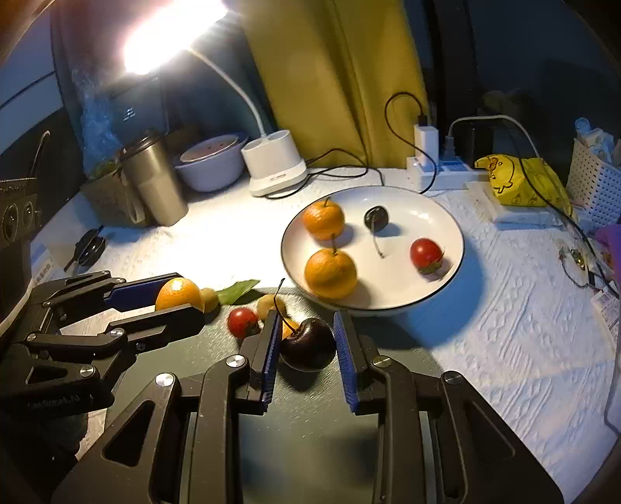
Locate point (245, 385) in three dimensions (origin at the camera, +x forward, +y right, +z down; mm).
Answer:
(70, -21, 44)

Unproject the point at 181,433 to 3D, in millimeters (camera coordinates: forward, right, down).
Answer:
(53, -41, 58)

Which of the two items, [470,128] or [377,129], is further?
[377,129]

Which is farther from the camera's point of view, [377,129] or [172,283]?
[377,129]

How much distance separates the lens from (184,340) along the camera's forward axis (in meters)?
0.199

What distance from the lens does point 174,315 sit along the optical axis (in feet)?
0.346

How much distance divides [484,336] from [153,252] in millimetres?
431

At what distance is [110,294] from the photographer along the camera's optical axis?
113 mm

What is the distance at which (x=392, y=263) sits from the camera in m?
0.217

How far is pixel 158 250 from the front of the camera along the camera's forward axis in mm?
325

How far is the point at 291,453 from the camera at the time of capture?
116 mm

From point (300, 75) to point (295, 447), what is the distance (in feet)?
1.420

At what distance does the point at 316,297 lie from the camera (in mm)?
178

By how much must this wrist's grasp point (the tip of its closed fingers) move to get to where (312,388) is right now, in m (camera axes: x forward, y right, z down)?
(0.021, 0.002, 0.059)

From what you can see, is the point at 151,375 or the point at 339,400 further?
the point at 151,375

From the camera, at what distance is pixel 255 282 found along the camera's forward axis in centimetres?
22.2

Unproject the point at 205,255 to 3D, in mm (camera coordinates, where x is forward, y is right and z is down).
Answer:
(292, -133, 2)

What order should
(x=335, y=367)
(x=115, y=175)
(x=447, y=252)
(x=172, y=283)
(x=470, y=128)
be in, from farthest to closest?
(x=115, y=175) → (x=470, y=128) → (x=447, y=252) → (x=335, y=367) → (x=172, y=283)

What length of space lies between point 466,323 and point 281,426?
161mm

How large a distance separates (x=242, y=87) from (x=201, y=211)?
0.740 feet

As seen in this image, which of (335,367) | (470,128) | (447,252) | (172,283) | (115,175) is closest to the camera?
(172,283)

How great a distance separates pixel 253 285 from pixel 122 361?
0.149m

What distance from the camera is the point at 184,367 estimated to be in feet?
0.579

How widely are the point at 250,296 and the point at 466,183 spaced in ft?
1.049

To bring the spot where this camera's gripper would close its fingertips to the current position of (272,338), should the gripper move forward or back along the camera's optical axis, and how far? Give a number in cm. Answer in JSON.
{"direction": "back", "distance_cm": 3.3}

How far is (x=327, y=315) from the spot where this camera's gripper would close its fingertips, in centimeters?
7.0

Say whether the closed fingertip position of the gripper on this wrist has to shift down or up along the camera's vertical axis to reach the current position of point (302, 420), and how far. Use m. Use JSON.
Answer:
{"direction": "down", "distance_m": 0.076}
